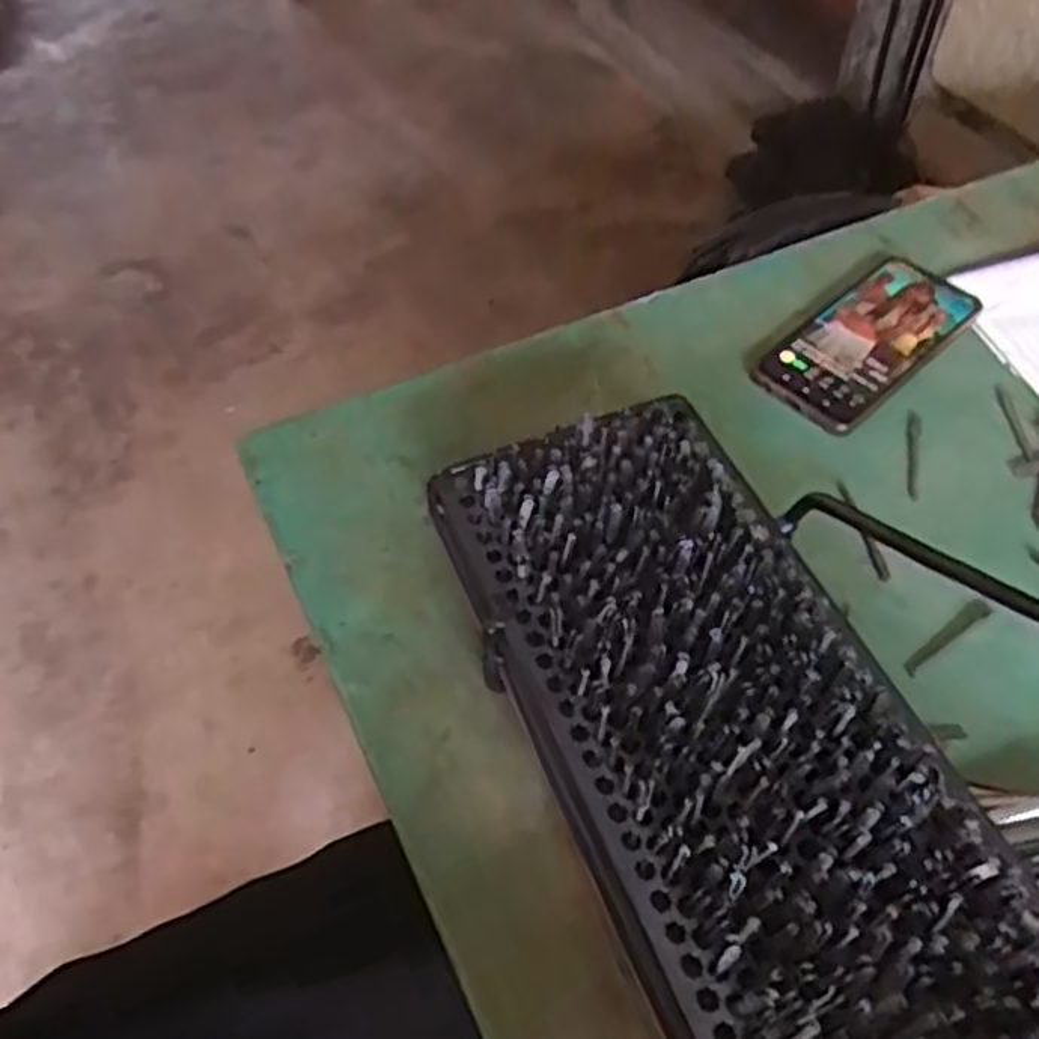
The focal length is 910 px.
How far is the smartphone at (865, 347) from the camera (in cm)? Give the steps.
Opposite edges: (792, 408), (940, 276)
Real span parallel to the image plane ≈ 13.1 cm
Span in pixels = √((940 − 792)² + (408 − 276)²) = 198 px
Depth = focal length × real span ÷ span in pixels = 910 × 13.1 ÷ 198 = 60.2 cm
